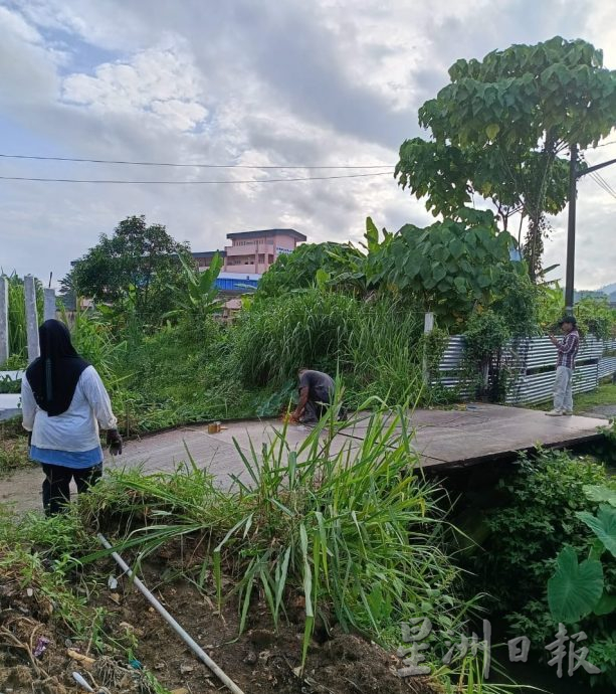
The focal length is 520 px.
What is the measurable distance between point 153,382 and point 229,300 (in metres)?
9.02

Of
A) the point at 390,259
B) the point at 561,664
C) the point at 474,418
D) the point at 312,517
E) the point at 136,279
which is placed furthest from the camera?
the point at 136,279

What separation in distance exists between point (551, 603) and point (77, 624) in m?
3.38

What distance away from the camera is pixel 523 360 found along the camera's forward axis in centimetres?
961

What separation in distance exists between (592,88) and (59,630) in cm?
1134

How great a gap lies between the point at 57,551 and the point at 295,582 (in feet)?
4.21

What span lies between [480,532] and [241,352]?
5.36m

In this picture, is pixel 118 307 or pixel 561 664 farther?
pixel 118 307

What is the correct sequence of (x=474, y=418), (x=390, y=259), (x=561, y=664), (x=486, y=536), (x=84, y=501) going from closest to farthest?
1. (x=84, y=501)
2. (x=561, y=664)
3. (x=486, y=536)
4. (x=474, y=418)
5. (x=390, y=259)

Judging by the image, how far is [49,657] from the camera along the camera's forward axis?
1896 millimetres

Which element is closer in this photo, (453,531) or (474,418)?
(453,531)

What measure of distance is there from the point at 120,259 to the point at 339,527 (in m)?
12.3

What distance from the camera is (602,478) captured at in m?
5.17

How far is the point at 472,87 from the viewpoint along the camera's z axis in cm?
1010

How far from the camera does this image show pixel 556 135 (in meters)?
11.5

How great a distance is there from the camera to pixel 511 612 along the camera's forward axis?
16.3ft

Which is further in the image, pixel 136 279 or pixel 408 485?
pixel 136 279

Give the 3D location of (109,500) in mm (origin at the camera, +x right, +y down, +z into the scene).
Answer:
(-1173, 904, 3082)

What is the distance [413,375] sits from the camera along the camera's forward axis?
26.8 feet

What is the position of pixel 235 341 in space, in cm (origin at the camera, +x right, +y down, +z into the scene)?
(-142, -11, 1023)

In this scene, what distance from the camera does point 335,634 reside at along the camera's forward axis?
2.39m

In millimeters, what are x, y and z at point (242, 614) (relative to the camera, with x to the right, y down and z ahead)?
(-289, 1179, 2309)

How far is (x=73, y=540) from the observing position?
285cm
